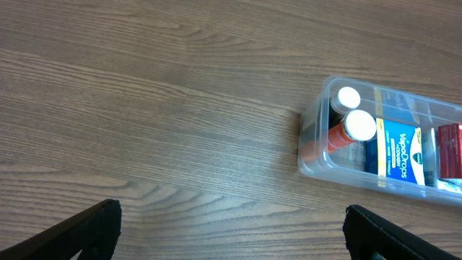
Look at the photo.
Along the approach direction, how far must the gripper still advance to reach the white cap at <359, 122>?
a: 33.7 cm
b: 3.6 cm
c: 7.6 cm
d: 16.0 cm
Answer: d
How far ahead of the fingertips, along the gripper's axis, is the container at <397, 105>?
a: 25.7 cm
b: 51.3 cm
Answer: a
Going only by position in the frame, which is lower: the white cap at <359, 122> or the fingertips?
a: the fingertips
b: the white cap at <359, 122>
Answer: a
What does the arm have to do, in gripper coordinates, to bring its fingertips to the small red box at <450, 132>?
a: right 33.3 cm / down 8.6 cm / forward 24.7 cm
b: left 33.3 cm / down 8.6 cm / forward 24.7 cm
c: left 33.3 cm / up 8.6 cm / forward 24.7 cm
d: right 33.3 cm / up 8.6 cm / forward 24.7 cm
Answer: a
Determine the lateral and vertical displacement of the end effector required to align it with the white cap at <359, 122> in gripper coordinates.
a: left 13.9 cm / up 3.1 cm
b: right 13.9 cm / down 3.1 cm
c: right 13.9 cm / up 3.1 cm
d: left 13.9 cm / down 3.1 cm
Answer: b
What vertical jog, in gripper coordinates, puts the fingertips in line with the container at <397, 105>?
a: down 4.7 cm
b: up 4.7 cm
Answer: a
